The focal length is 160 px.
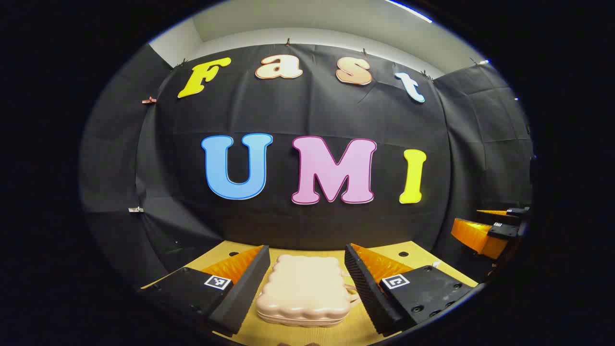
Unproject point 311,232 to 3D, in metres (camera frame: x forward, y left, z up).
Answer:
(0.667, -0.019, -0.298)

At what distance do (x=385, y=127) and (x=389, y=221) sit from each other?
0.532 metres

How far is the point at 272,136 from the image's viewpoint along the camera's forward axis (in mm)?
647

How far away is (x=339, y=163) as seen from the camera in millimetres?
648

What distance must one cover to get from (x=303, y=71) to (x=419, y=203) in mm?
1012

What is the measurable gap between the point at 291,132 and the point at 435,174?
0.829 meters

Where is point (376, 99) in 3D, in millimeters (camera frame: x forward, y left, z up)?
(657, -365, 456)

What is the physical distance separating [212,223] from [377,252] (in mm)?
890

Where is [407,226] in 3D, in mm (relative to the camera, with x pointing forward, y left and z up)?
(661, -544, -310)

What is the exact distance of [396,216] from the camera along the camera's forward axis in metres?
0.655

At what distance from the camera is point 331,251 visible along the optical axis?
0.694 m

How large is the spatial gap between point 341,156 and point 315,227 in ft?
1.229

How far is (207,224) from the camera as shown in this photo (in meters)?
0.676

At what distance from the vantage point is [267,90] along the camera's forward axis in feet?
2.077

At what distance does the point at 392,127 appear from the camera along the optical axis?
655 millimetres

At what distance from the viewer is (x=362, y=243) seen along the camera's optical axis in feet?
2.172

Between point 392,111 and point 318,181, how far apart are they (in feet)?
1.893

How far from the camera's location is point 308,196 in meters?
0.643
